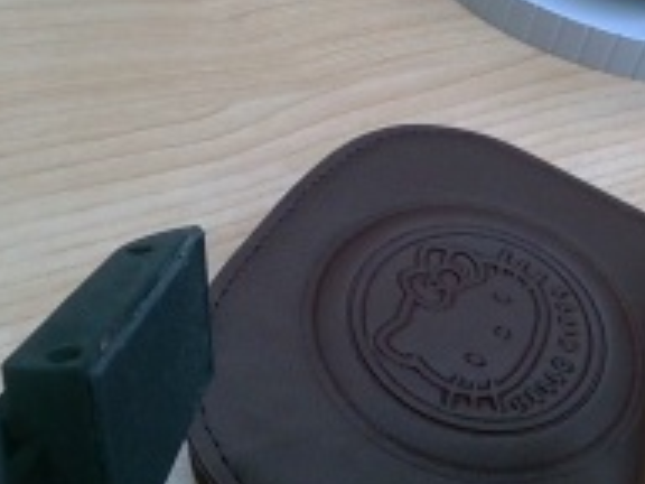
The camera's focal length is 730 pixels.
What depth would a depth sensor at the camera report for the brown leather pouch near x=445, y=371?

12.8 centimetres

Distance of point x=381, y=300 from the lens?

13.7 centimetres

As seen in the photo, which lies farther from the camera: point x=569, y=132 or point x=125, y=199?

point x=569, y=132

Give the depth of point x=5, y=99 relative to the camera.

21.2 centimetres

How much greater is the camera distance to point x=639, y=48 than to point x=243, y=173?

5.2 centimetres

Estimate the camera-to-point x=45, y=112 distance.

21.0 centimetres

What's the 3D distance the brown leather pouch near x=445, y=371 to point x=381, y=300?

1.8 centimetres

